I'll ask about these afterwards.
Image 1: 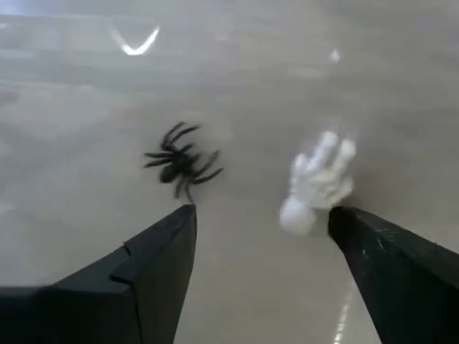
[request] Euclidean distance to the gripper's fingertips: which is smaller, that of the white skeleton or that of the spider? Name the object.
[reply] white skeleton
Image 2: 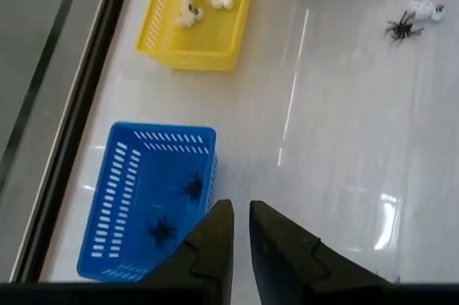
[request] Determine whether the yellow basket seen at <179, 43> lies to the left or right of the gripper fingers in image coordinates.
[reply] left
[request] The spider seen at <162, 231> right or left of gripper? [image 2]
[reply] left
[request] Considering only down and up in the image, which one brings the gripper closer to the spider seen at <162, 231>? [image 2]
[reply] down
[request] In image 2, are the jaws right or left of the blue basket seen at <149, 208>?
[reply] right
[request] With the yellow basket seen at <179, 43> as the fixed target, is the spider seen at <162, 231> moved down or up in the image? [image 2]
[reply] up
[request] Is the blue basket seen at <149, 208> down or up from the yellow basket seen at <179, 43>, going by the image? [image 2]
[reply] down
